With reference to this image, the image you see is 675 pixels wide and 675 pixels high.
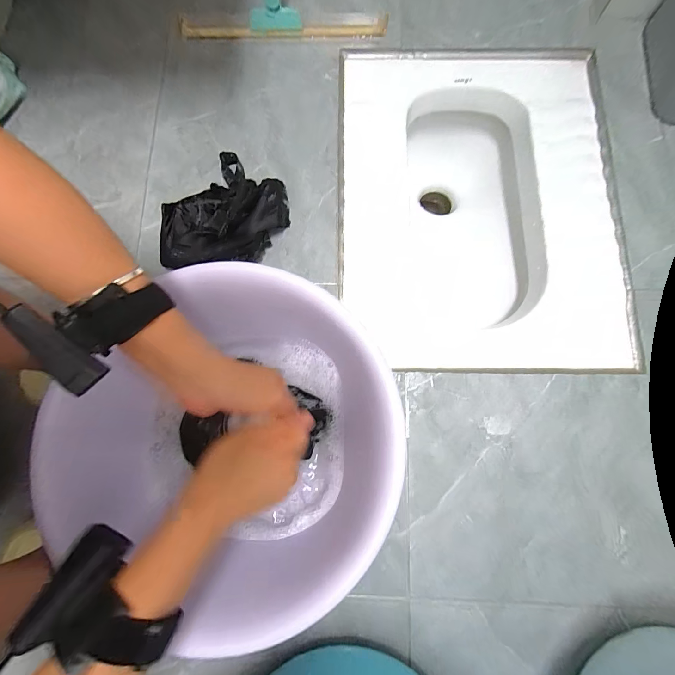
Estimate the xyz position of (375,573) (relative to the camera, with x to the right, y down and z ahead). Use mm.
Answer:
(47, 295, 404)

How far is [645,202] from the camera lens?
490mm

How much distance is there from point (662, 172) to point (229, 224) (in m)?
0.658

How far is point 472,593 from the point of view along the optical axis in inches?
15.61

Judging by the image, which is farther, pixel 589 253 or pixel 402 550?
pixel 589 253

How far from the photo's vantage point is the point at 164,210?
476mm

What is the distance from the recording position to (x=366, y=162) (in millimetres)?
633

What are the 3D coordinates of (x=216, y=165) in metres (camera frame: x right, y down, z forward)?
(-0.195, -0.277, 0.522)

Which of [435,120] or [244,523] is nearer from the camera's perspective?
[244,523]

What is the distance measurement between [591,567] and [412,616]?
230 mm

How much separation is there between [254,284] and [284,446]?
0.591ft

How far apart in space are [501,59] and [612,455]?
64.7 cm

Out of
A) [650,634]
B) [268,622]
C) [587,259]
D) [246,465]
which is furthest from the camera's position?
[587,259]

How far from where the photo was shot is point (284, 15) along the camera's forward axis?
0.534 metres

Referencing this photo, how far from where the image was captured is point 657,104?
51.2cm

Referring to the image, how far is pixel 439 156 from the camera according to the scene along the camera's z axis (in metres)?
0.642

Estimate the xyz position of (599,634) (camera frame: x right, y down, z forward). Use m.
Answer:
(0.313, 0.354, 0.386)

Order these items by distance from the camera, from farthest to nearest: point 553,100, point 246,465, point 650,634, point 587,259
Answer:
point 553,100 > point 587,259 > point 650,634 > point 246,465

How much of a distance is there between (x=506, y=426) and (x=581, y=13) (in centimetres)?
70.0

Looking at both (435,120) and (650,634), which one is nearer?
(650,634)

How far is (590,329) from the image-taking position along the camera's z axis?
0.459 metres

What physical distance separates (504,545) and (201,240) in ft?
1.872

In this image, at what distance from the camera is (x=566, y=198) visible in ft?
1.666
